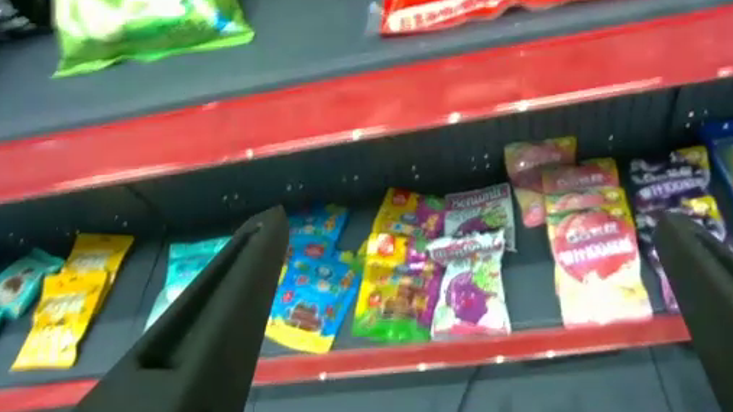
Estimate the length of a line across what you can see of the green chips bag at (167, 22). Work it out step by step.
Actual size ~ 13.3 cm
Endpoints: (56, 27), (244, 20)
Apparent size = sqrt((244 - 56)**2 + (27 - 20)**2) = 188 px
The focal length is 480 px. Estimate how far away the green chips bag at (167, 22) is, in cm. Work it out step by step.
Distance = focal length * actual size / apparent size = 480 * 13.3 / 188 = 34.0 cm
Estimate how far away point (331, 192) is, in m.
0.80
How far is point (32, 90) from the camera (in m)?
0.36
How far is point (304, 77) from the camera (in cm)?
30.8
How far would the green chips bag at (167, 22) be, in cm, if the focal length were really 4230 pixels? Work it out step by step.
Distance = focal length * actual size / apparent size = 4230 * 13.3 / 188 = 299.2 cm
